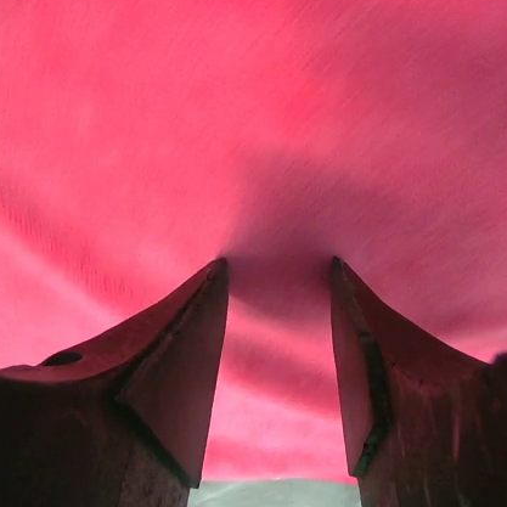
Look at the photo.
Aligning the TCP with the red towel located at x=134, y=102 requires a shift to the left.
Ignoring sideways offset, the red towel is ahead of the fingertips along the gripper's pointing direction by 19 mm.
